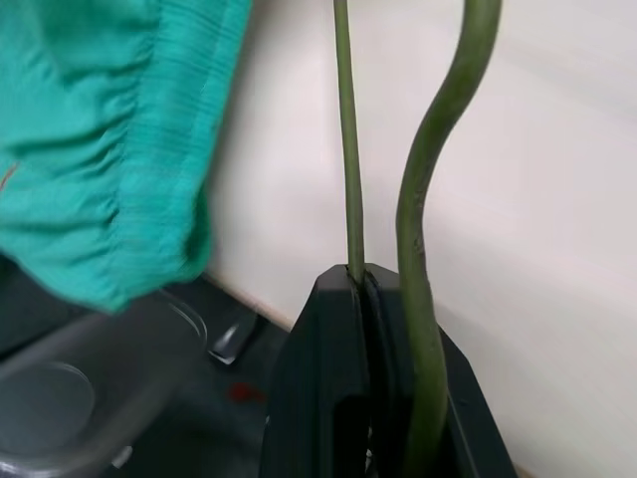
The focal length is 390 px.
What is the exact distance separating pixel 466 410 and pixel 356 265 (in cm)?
3.7

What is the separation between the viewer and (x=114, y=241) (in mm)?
115

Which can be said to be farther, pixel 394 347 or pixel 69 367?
pixel 69 367

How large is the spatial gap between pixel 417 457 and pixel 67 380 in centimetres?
25.1

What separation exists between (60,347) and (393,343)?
0.269 m

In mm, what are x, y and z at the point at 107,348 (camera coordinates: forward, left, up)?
(270, 147, -75)

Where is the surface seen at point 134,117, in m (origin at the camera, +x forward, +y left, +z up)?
(0.109, 0.051, 0.035)

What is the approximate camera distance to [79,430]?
8.81 inches

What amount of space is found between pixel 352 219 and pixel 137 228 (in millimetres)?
67

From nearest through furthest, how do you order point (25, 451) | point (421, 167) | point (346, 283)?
point (421, 167), point (346, 283), point (25, 451)

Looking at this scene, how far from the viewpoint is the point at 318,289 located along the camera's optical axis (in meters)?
0.079

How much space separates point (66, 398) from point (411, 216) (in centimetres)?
25.8

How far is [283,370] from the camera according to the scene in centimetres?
6.4

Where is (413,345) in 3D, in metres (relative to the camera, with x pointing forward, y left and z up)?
(0.061, -0.015, -0.016)

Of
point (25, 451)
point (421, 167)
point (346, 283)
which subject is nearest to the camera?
point (421, 167)

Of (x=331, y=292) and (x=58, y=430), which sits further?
(x=58, y=430)

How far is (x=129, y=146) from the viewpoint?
11.0 centimetres

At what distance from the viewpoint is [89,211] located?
11.1 centimetres

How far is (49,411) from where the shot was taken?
0.727 ft

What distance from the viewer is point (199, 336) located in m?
0.338

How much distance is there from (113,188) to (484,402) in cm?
10.7

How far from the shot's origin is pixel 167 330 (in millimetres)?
314

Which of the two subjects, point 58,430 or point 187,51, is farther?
point 58,430
